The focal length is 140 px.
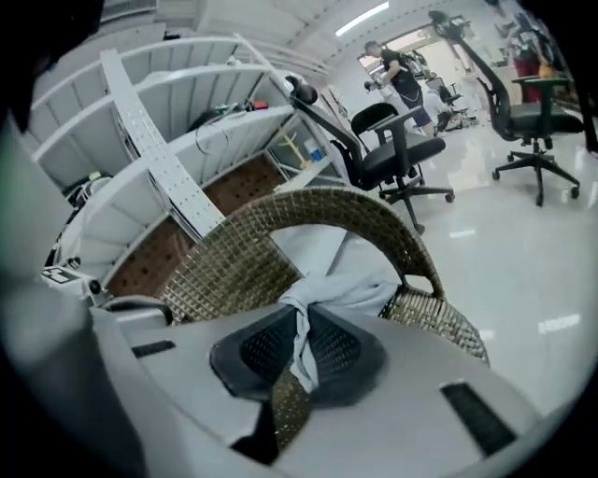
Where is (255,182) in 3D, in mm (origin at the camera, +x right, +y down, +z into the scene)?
(-449, -503, 1240)

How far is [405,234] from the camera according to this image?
0.187 m

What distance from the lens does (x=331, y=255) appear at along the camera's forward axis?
2.679 ft

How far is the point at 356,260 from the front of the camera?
84.9 centimetres

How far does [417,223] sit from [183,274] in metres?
1.025

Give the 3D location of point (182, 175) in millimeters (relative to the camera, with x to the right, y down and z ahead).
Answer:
(-403, -200, 364)

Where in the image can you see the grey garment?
(340,286)

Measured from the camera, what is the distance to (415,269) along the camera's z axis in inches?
7.48

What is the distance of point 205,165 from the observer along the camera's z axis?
676 millimetres

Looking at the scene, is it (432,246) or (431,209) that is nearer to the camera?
(432,246)

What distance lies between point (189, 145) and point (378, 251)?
3.541ft

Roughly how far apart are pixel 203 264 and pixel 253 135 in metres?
0.905

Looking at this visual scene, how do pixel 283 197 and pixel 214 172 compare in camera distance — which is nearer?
pixel 283 197

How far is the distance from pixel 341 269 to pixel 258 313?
0.845 metres

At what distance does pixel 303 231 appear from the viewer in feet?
4.210

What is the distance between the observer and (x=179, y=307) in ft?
0.755

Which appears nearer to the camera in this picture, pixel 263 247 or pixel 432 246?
pixel 263 247

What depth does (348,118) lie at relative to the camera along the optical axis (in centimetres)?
233.2
